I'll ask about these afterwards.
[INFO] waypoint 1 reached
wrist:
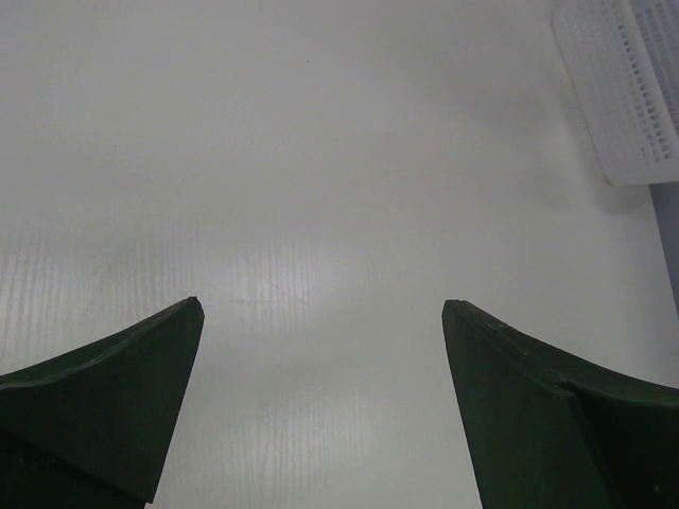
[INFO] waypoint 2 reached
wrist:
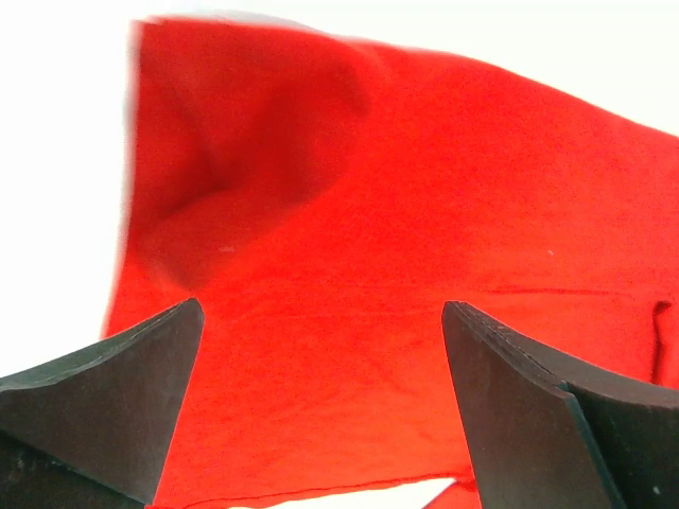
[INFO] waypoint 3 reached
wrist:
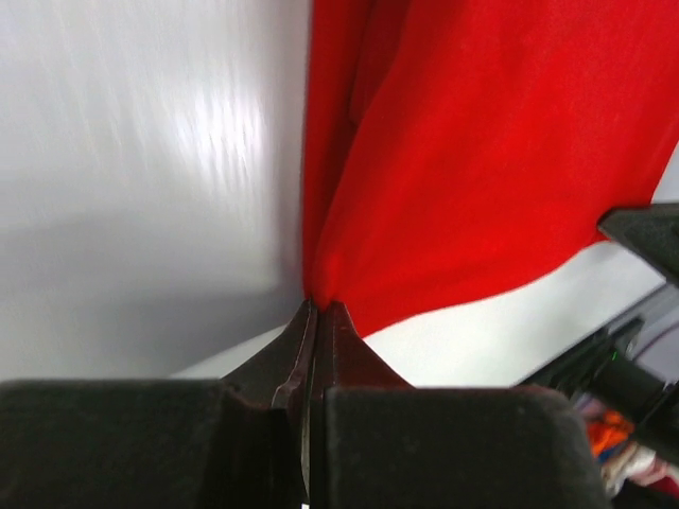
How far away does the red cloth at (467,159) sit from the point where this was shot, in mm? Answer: 152
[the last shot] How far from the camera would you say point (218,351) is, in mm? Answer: 136
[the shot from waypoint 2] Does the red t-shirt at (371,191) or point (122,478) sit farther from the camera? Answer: red t-shirt at (371,191)
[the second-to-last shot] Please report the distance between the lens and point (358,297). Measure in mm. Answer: 222
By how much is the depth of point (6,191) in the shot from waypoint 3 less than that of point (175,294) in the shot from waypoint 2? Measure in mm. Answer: 104
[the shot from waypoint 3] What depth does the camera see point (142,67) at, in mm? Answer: 84
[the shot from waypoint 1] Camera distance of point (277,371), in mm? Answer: 292
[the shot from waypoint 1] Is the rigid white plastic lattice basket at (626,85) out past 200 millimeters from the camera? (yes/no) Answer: yes
